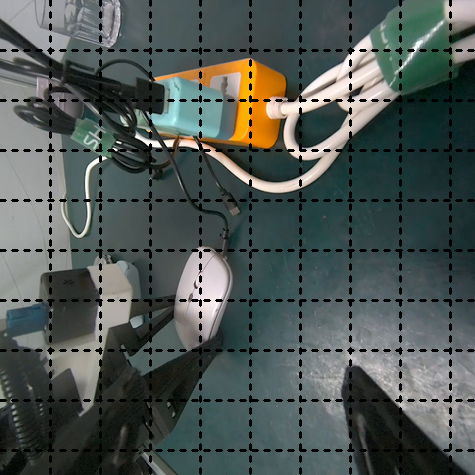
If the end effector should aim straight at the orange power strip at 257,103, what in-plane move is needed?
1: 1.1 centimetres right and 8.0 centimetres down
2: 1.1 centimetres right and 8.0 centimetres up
2

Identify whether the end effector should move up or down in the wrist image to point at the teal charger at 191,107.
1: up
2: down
1

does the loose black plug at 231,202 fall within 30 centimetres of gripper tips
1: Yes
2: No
1

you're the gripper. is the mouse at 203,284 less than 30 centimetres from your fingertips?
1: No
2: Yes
2

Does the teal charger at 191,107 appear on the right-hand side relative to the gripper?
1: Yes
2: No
2

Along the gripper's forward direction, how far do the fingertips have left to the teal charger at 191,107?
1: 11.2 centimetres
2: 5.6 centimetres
1

